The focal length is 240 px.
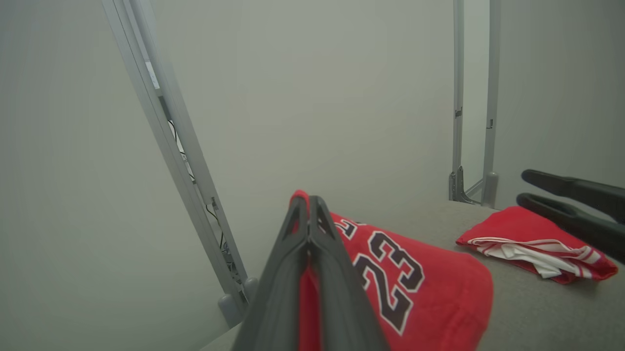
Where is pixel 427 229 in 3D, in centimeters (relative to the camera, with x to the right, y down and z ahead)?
(26.9, 10.1, 56.3)

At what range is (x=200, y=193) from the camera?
1.789ft

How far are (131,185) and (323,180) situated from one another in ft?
1.558

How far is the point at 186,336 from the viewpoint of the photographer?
1.889 feet

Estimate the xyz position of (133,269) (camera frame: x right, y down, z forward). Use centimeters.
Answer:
(-37.7, 17.2, 48.7)

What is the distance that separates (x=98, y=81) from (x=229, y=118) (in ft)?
0.777

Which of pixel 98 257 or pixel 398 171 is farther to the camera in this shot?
pixel 398 171

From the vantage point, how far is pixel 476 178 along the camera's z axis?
1193 millimetres

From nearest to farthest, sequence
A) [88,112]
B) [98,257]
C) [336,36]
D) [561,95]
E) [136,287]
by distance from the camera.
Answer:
1. [88,112]
2. [98,257]
3. [136,287]
4. [336,36]
5. [561,95]

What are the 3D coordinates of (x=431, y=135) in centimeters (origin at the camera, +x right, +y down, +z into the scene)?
(48.8, -21.4, 98.4)

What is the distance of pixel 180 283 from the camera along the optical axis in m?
0.548

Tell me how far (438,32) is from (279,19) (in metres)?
0.665

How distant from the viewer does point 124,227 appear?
1.529 ft

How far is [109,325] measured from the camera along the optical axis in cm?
47.7

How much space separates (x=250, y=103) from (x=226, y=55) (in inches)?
4.35

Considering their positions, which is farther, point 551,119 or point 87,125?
point 551,119

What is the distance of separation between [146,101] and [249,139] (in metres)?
0.217

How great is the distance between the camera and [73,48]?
37.6 centimetres

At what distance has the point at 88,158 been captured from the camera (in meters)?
0.415

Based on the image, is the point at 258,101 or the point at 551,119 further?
the point at 551,119

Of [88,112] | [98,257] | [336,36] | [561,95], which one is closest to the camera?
[88,112]

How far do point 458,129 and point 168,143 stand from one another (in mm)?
1087

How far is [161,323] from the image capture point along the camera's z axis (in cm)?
53.7
